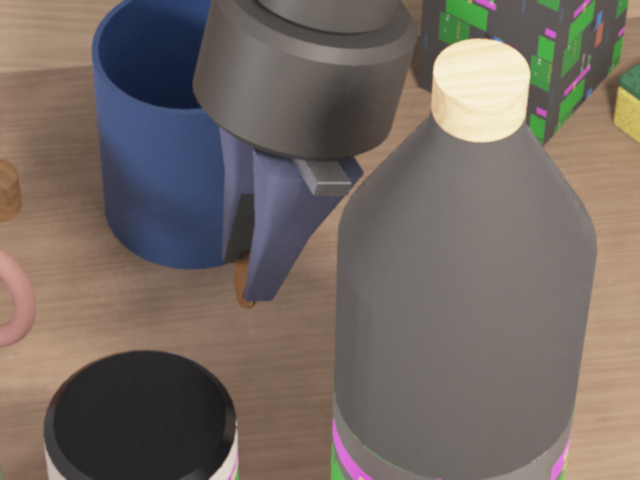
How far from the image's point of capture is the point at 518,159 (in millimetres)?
747

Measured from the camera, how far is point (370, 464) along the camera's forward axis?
2.735 ft

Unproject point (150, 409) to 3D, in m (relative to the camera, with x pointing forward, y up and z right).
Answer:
(0.896, -0.065, -0.065)

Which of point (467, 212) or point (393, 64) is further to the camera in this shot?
point (393, 64)

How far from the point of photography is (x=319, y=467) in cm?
101.5

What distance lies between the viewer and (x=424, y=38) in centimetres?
114.6

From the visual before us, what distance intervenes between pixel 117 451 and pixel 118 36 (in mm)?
254

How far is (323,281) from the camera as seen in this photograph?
1086 millimetres

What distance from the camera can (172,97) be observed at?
1120 mm

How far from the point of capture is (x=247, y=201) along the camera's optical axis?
3.048ft

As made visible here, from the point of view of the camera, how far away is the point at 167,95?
1.118 meters

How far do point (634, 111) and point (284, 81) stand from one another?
33.5 centimetres

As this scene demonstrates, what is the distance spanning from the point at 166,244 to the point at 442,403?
1.037 ft

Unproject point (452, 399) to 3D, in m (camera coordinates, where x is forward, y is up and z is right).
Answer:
(0.786, -0.054, 0.044)

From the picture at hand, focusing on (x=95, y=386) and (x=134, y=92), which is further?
(x=134, y=92)

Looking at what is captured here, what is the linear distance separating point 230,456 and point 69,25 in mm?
378

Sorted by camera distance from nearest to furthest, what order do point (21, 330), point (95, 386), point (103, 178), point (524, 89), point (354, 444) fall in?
point (524, 89) < point (354, 444) < point (95, 386) < point (21, 330) < point (103, 178)
